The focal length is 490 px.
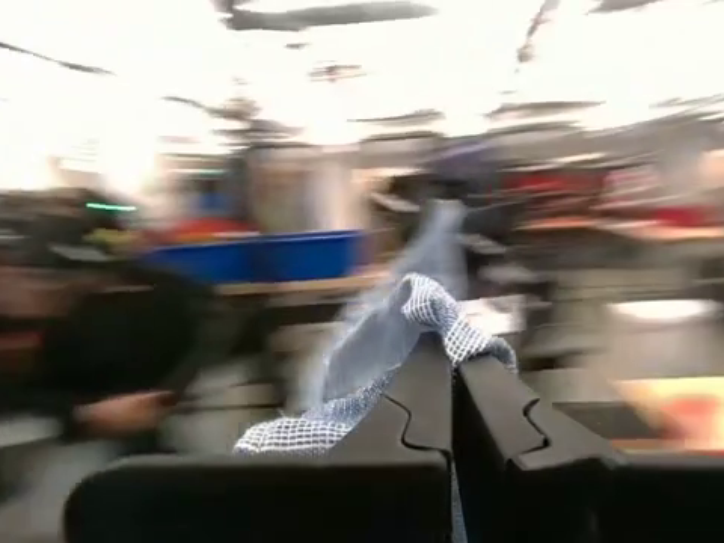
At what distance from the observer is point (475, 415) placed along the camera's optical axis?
0.073 m

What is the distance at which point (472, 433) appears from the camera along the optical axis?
0.249 feet

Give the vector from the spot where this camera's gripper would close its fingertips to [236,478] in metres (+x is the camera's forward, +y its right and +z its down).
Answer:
(-0.073, -0.027, -0.004)

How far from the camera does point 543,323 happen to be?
91.5 centimetres

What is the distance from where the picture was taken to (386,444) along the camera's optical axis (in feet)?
0.198

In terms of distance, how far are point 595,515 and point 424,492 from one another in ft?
0.056

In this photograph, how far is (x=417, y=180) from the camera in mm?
653

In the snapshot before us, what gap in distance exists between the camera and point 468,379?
8.0cm

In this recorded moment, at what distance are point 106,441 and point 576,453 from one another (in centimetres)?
149.6

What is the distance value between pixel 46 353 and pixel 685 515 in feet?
4.942

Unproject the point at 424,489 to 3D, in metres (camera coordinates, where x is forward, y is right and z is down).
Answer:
(0.034, 0.004, 0.015)

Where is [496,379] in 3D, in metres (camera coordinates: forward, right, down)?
(0.079, 0.022, 0.018)

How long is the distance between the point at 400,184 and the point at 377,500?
2.105ft

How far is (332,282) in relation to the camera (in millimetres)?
2032

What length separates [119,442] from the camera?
1.319 metres

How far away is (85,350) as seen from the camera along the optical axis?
1.292m

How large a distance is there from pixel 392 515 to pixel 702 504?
22 millimetres

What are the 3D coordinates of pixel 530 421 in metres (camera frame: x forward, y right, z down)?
(0.065, 0.023, 0.021)

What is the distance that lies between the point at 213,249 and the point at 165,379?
2.443ft
